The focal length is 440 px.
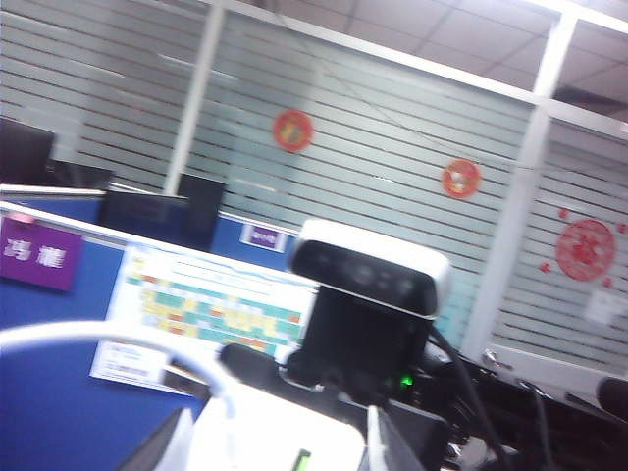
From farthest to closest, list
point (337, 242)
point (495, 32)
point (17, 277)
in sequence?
point (495, 32) → point (17, 277) → point (337, 242)

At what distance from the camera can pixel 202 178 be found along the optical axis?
57.45 inches

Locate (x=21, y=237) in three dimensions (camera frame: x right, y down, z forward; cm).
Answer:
(-39.6, 0.2, 58.8)

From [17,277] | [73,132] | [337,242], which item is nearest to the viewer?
[337,242]

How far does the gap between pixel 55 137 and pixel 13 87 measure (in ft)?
2.33

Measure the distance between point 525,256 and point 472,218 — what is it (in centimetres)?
24.7

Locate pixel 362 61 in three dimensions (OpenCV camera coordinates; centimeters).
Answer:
(14.1, -61.9, 157.6)

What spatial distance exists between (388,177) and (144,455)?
1.57 m

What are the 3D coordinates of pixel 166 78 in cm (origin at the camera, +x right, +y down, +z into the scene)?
(-54.6, -55.2, 156.5)

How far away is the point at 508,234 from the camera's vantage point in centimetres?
163.5

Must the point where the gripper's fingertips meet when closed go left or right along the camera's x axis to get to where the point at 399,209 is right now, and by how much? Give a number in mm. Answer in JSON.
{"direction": "right", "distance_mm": 291}

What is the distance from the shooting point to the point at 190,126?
1.57m

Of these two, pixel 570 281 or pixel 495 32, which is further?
pixel 495 32

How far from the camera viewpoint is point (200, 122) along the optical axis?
1575 mm

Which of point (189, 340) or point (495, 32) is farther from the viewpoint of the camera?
point (495, 32)

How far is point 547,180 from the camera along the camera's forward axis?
5.356 feet

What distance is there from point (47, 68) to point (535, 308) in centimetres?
194.7

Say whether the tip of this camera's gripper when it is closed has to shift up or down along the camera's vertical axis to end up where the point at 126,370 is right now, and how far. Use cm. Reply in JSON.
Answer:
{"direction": "down", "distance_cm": 14.7}

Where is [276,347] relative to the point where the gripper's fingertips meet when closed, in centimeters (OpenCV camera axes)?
(-5.8, 12.3, 55.0)

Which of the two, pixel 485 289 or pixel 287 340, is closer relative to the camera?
pixel 287 340

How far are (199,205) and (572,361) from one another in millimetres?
1482

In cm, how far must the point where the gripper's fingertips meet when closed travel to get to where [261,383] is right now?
12.3

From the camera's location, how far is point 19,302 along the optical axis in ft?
1.95

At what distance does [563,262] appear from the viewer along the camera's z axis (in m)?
1.66

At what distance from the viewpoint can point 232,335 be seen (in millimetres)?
635

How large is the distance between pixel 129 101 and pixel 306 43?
25.74 inches

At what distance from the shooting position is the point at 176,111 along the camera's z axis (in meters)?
1.57
